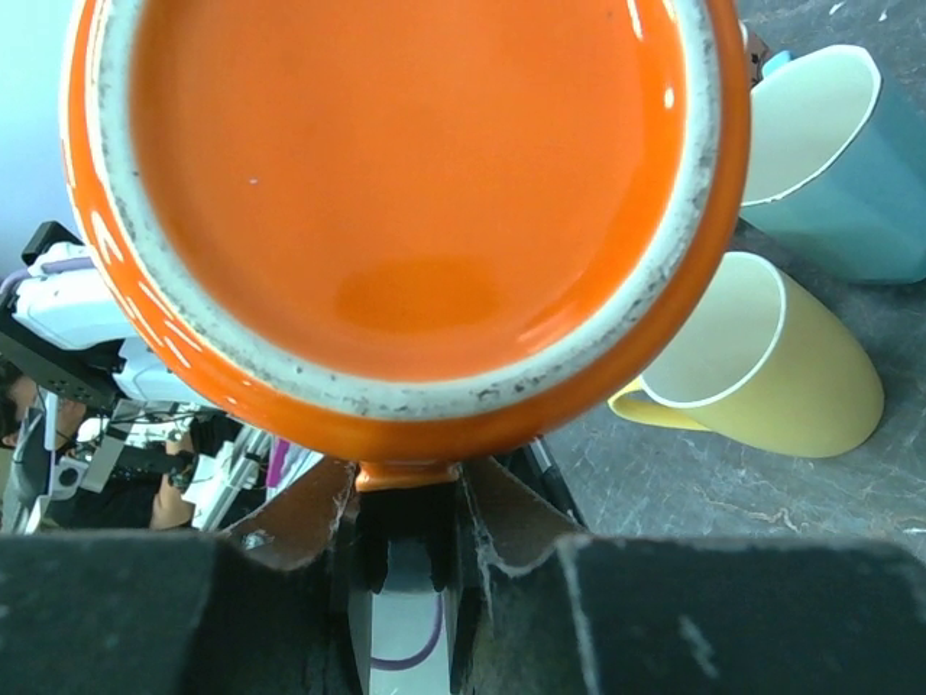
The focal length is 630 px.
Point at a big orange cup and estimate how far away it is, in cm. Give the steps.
Pixel: (408, 191)
Opposite edges: (87, 241), (727, 241)
Apparent size = 727 - 87 = 640 px
Real size ~ 9.2 cm
Distance = focal length * real size / apparent size = 630 * 9.2 / 640 = 9.1 cm
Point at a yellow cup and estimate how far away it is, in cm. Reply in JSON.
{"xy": [763, 377], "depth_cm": 26.1}
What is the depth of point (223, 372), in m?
0.09
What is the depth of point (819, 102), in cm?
30.5
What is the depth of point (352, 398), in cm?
8.5
